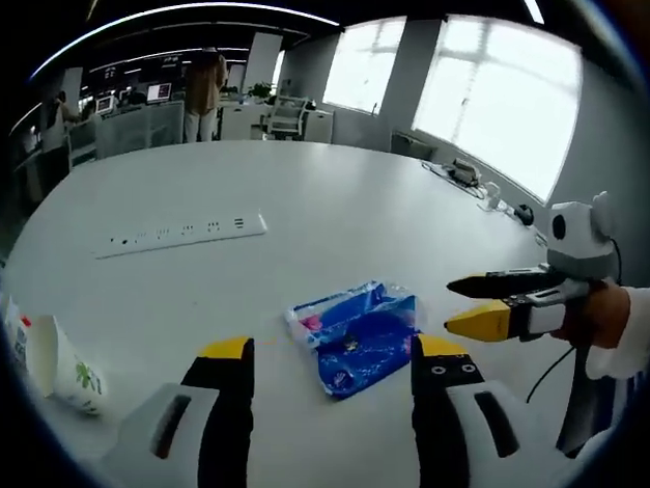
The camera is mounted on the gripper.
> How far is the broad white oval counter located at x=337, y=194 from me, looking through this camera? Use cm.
48.0 cm.
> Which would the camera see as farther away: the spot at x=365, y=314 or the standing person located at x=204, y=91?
The standing person located at x=204, y=91 is further.
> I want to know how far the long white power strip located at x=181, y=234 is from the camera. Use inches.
It's 10.9 in away.
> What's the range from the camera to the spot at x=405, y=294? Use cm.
Roughly 23.4 cm.
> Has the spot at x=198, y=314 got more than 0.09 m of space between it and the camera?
Yes.
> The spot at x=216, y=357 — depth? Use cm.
7.5 cm from the camera.
